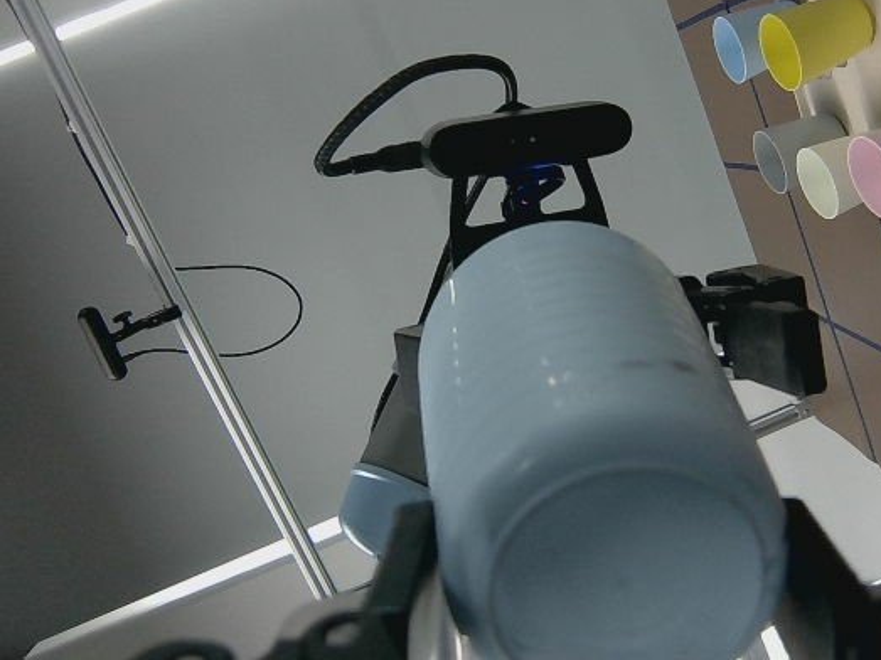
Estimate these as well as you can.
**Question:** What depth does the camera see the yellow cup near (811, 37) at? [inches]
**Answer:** It's about 28.9 inches away.

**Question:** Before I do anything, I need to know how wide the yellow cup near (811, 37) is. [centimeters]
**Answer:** Probably around 6.5 centimeters.

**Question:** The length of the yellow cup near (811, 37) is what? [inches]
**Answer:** I make the yellow cup near (811, 37) about 4.1 inches.

